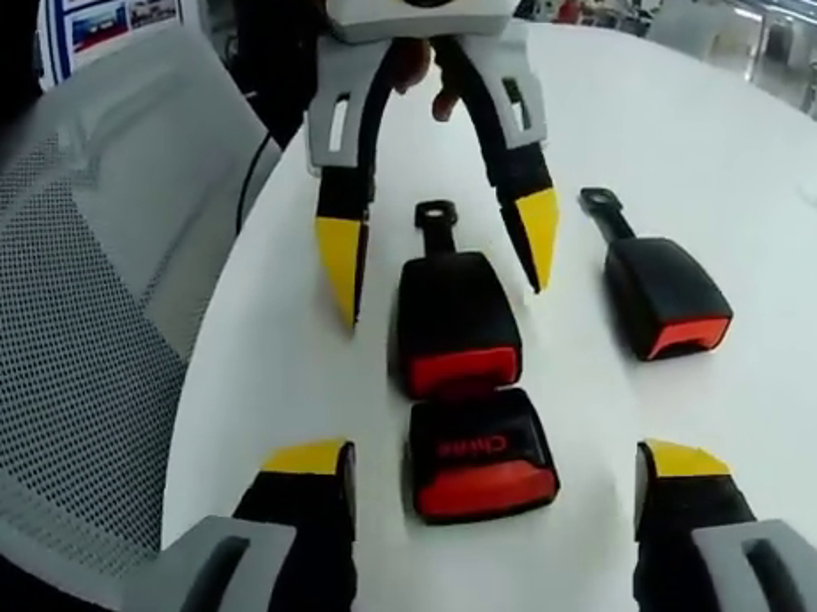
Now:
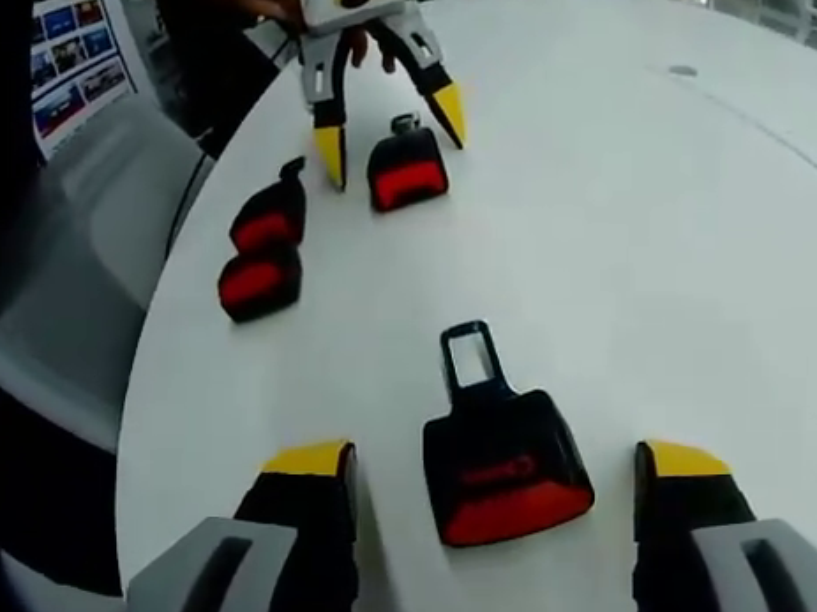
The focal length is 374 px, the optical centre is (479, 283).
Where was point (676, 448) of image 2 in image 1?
on the gripper
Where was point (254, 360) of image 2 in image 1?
[471, 582]
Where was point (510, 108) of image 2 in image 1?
[701, 211]
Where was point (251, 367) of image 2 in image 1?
[466, 592]
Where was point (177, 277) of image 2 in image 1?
[230, 335]
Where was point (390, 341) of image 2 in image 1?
hidden
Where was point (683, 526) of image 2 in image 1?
on the gripper
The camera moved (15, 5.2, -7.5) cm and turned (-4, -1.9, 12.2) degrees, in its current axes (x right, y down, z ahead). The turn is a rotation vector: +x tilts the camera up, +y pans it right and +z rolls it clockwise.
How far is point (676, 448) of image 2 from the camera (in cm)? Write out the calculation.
Match in image 1: it moves with the camera, so can't triangulate
Depth by eye ≈ 8.8 cm
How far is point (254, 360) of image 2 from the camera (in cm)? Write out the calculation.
Match in image 1: (471, 582)
Lens distortion: too large to triangulate
Depth by eye ≈ 18.2 cm
